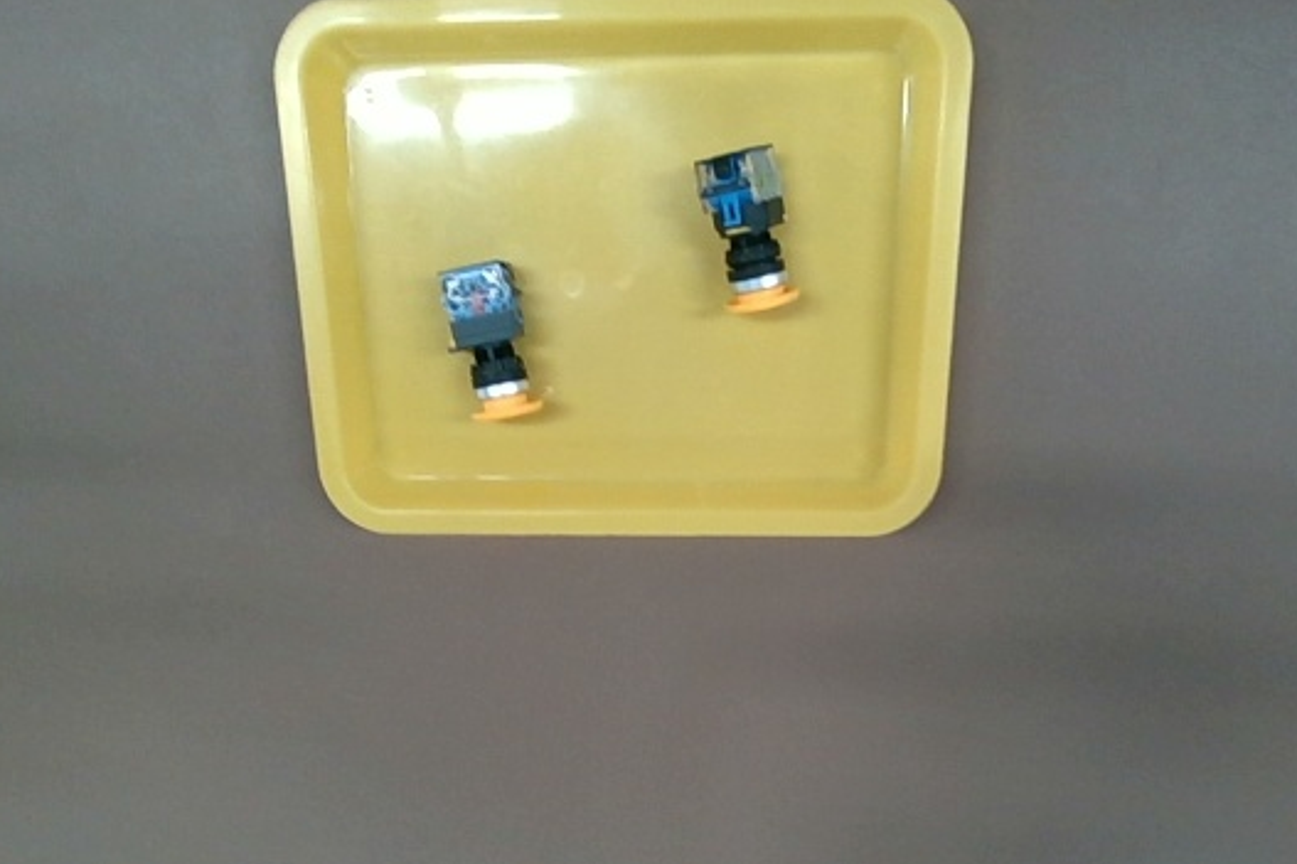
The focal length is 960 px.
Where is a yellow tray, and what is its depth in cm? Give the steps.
Position in the image: (530, 129)
Edge pixels: (296, 258), (956, 258)
Size in the image = 956 − 296 = 660 px
True size ≈ 33.3 cm
Distance = focal length × true size / size in the image = 960 × 33.3 / 660 = 48.4 cm
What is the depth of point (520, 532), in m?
0.52
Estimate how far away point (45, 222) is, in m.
0.51
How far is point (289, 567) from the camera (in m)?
0.56
